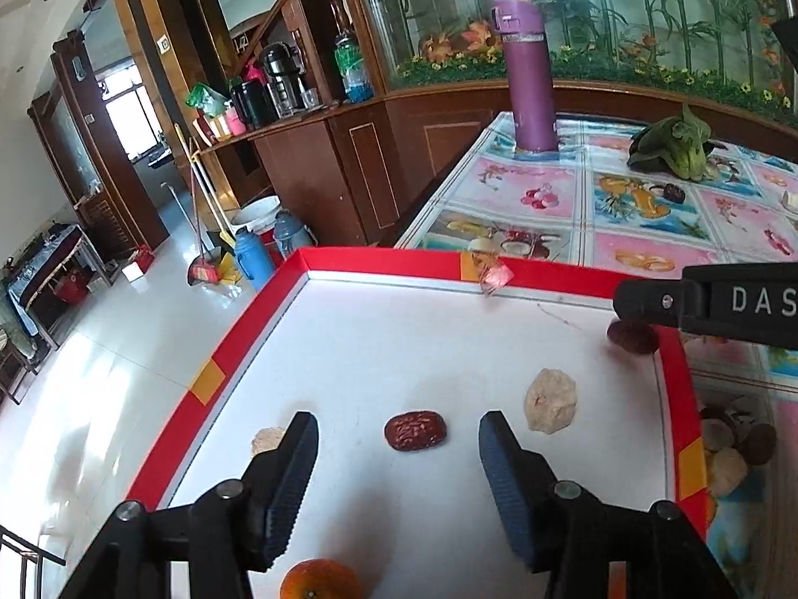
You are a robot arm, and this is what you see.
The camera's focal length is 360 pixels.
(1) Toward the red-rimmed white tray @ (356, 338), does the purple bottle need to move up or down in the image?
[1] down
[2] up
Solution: 1
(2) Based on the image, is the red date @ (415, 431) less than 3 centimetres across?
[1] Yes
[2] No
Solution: 1
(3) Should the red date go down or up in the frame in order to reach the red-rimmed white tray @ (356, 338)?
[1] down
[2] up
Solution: 2
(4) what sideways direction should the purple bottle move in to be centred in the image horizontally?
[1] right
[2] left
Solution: 2
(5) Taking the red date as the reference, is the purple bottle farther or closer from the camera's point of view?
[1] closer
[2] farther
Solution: 2
